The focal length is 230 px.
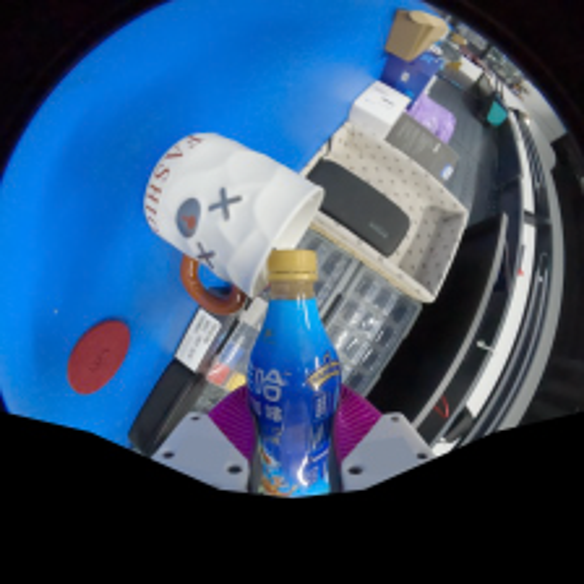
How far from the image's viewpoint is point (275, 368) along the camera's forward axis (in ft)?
0.33

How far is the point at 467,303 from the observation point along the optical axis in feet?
1.24

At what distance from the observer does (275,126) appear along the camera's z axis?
18.9 centimetres

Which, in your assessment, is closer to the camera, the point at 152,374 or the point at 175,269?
the point at 175,269

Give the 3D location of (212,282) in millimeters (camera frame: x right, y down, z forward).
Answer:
(-120, -12, 323)

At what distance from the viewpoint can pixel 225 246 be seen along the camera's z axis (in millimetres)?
102

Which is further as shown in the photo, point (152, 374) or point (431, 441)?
point (431, 441)

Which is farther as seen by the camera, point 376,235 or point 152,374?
point 376,235

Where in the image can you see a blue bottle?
(290,392)

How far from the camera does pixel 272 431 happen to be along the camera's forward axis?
10.1cm

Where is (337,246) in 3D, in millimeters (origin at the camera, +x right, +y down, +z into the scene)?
(93, -94, 471)

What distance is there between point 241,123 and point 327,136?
290mm

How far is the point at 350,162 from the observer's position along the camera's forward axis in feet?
1.52

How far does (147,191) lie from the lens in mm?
103

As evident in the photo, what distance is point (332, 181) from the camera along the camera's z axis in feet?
1.26

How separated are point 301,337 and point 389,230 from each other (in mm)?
349

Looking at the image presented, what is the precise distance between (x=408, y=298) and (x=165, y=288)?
46.6 cm

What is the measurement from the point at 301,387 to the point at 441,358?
41.7 cm
